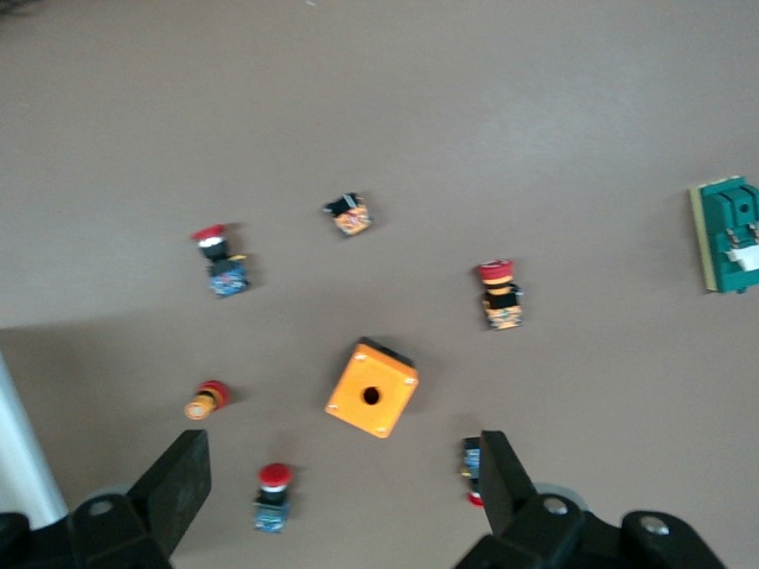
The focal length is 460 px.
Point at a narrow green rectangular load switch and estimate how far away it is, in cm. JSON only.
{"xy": [726, 204], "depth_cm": 46.6}
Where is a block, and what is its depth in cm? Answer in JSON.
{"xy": [377, 384], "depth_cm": 49.3}
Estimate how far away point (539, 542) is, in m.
0.093
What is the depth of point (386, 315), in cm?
54.5
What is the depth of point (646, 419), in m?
0.557
